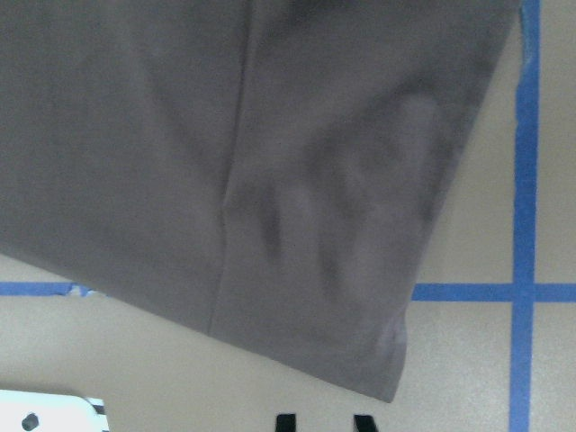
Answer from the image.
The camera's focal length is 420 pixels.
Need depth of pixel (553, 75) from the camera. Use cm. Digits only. 19.3
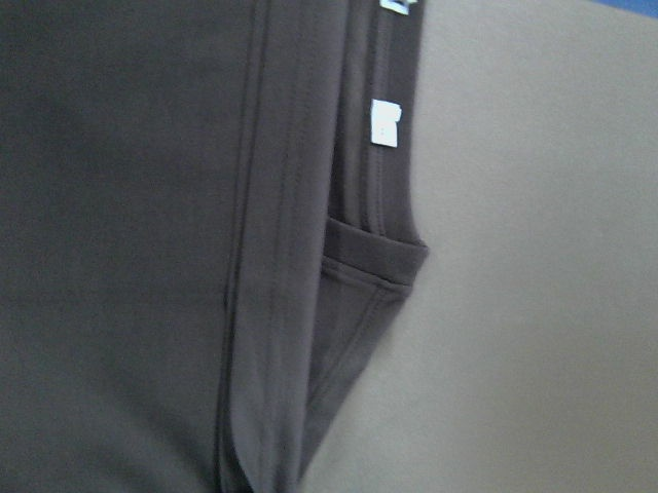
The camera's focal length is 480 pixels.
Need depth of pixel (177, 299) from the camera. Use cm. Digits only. 20.1
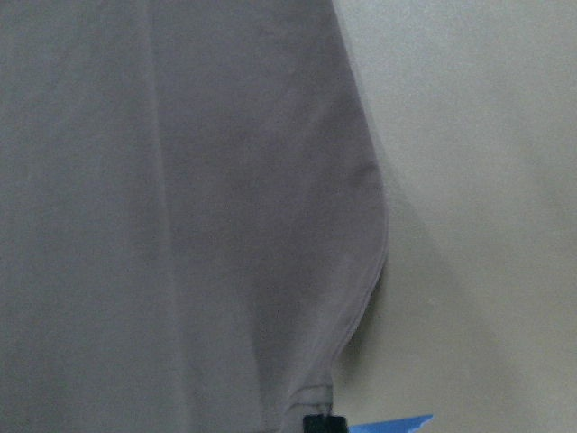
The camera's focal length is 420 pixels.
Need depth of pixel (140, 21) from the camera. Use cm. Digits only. 26.6
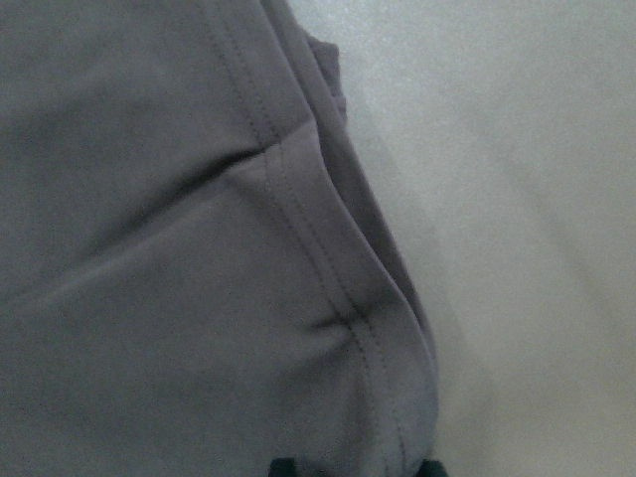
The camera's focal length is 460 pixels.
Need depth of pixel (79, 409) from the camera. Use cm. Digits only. 15.2
